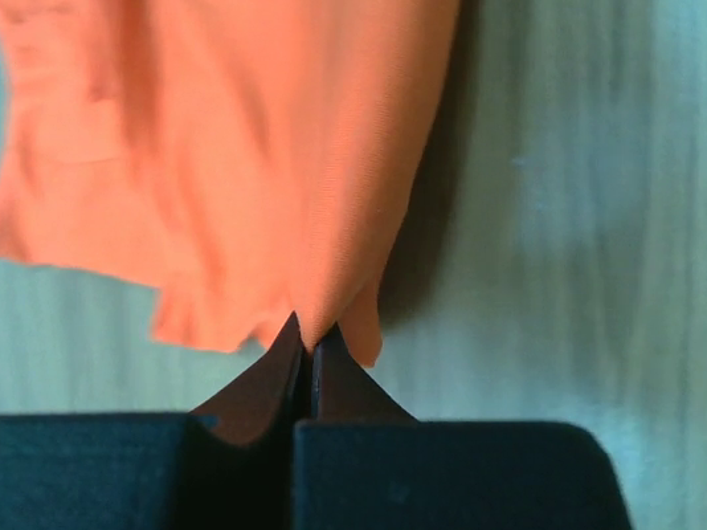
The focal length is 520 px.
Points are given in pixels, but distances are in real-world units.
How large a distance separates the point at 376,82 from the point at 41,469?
0.431ft

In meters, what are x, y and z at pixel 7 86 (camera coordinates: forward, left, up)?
(0.390, 0.271, 0.139)

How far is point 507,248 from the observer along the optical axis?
0.561ft

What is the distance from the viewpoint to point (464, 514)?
0.030 metres

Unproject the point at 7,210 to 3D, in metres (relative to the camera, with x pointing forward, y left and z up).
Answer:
(0.332, 0.229, 0.036)

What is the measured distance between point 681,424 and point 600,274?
0.046 metres

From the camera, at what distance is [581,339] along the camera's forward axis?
161 millimetres

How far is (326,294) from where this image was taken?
12.9 centimetres

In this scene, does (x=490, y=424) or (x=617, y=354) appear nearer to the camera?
(x=490, y=424)

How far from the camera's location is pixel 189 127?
24.2cm

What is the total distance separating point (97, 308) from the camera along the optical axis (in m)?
0.342

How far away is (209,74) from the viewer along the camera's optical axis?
229mm

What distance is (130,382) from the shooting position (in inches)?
12.86

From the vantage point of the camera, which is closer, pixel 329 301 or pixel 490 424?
pixel 490 424

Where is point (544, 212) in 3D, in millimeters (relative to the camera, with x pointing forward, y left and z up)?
(162, -59, 16)

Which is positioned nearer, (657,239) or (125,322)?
(657,239)

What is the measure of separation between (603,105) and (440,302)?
8.2cm

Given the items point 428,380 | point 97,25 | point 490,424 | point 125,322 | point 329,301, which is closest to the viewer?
point 490,424

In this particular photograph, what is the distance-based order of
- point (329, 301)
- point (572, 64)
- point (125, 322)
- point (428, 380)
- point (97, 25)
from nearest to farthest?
point (329, 301)
point (572, 64)
point (428, 380)
point (97, 25)
point (125, 322)

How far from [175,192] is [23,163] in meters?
0.138

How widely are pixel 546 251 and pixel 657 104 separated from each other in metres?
0.050

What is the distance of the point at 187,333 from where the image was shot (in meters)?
0.266

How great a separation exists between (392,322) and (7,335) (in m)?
0.412
